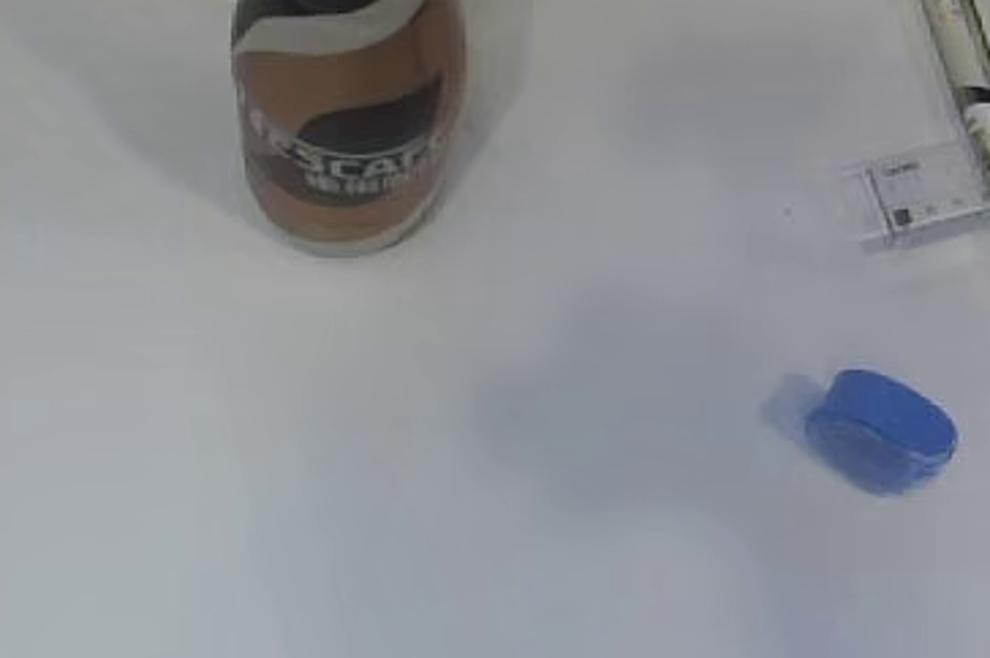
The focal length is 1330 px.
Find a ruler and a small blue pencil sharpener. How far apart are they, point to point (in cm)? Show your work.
Ruler: pixel (909, 199), depth ≈ 42.8 cm
Small blue pencil sharpener: pixel (888, 439), depth ≈ 37.5 cm
Offset across the image ≈ 8.1 cm
Depth offset = 42.8 − 37.5 = 5.3 cm
Distance = √(offset across the image² + depth offset²) = √(8.1² + 5.3²) = 9.7 cm
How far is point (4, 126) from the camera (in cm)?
39.3
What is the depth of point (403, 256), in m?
0.402
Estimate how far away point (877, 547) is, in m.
0.404
